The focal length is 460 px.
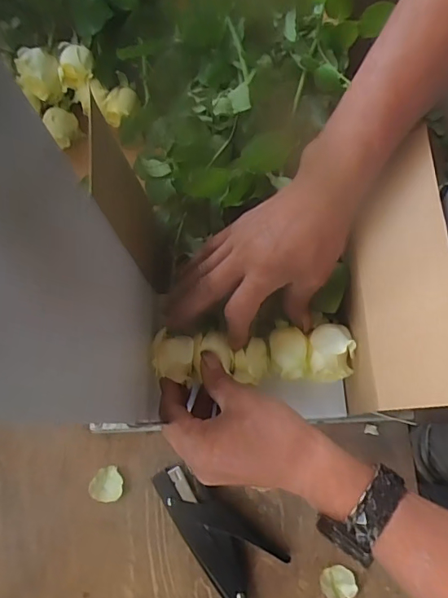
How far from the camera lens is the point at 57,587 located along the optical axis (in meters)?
0.462

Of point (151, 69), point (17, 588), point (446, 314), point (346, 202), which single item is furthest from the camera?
point (151, 69)

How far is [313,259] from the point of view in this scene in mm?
356

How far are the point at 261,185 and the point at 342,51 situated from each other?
0.312 meters

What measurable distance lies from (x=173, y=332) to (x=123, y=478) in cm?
19.2

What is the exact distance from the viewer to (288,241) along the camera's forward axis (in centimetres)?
34.7

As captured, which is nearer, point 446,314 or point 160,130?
point 446,314

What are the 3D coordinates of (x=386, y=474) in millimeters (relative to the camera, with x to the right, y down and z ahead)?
(106, 115, 300)

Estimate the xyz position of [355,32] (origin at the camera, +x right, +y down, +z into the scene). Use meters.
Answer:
(0.168, -0.340, 0.588)

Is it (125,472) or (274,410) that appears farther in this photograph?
(125,472)

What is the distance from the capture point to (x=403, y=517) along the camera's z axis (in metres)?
0.282

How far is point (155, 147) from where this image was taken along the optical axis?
1.609 ft

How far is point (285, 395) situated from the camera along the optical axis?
0.410 metres

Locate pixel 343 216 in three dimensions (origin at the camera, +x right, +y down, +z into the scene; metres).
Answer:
(0.092, -0.063, 0.353)

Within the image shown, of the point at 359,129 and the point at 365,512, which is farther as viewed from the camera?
the point at 359,129

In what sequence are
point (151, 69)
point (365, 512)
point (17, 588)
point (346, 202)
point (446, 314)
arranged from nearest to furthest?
1. point (365, 512)
2. point (446, 314)
3. point (346, 202)
4. point (17, 588)
5. point (151, 69)

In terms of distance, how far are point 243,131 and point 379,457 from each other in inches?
14.41

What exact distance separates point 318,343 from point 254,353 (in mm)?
54

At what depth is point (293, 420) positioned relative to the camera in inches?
12.70

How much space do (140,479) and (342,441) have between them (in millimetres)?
221

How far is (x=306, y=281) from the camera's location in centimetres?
36.4

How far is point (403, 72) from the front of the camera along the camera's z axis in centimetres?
32.2

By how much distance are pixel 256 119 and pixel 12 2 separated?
1.181 ft
